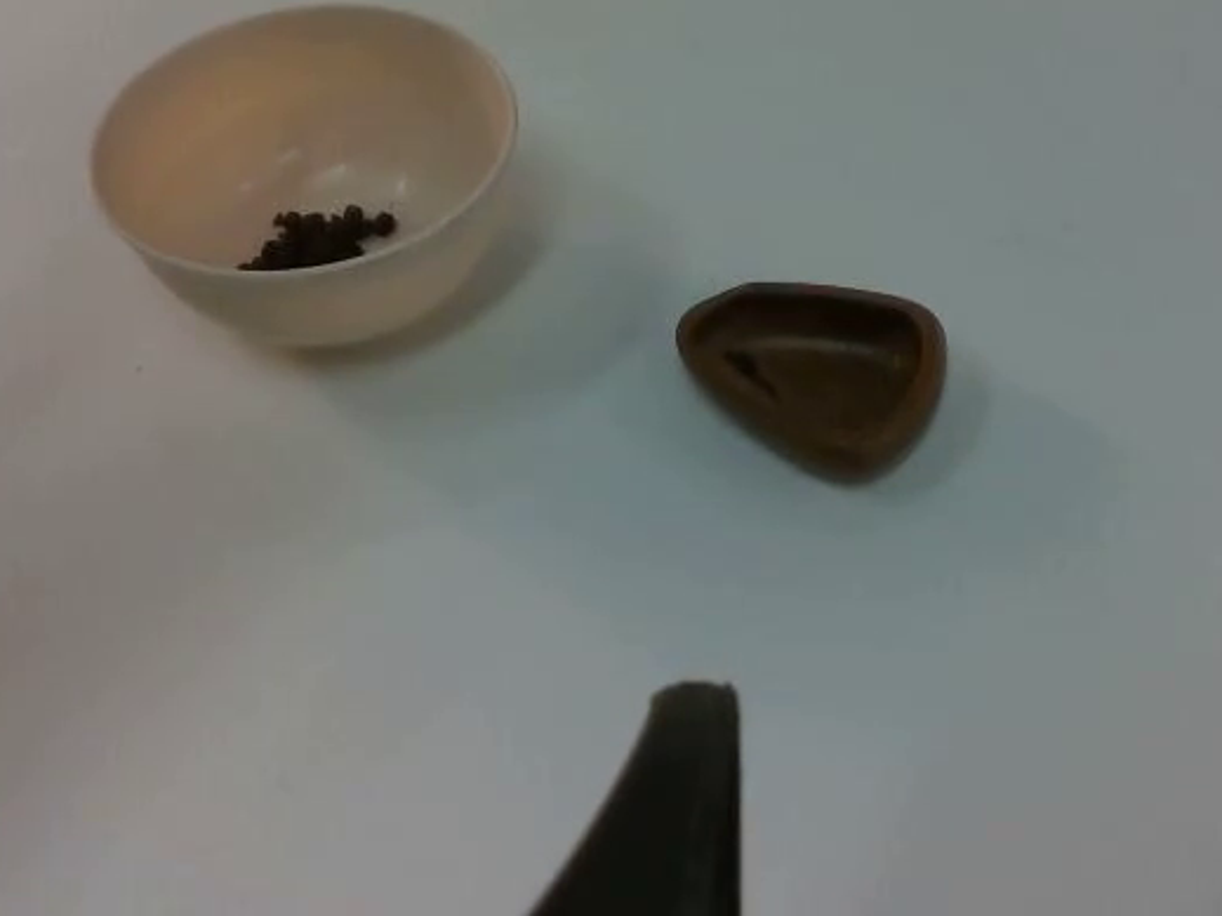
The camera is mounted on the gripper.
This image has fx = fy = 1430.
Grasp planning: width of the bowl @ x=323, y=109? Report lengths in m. 0.139 meters
